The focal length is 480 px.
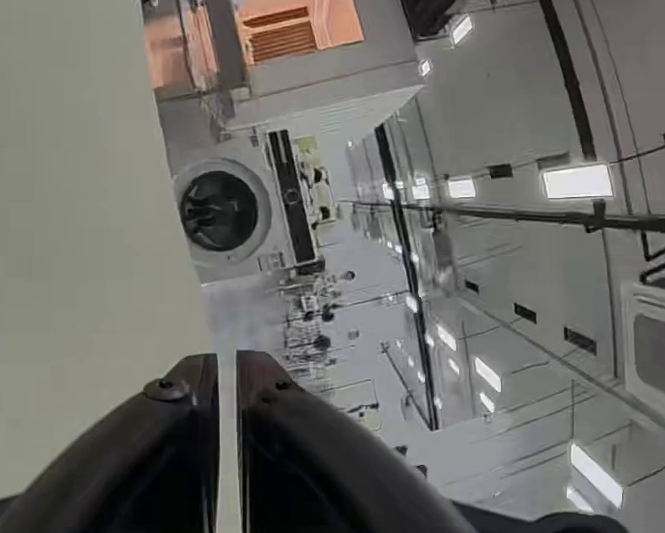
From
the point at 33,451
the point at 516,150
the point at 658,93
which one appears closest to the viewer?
the point at 33,451

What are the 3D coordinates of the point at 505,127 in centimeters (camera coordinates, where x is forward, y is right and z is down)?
(884.9, 346.7, -253.0)

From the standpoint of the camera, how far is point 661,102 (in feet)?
15.852

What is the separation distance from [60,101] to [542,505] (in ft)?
33.612

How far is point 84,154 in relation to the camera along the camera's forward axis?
0.505 metres

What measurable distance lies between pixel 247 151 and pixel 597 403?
292.30 inches

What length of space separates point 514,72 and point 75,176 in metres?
8.861

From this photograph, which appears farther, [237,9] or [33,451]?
[237,9]

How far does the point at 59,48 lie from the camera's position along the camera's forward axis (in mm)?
455

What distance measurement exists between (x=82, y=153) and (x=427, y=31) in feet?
23.224

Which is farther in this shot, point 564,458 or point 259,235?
point 564,458

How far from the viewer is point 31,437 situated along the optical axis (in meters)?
0.317

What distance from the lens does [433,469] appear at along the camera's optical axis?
685.0 centimetres

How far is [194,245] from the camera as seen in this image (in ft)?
6.634

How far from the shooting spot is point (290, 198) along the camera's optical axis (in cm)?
199.7

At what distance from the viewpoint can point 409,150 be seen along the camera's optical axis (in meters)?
9.495

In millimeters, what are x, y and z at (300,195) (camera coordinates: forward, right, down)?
(2003, -133, -298)

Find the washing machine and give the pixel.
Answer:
[226,211]
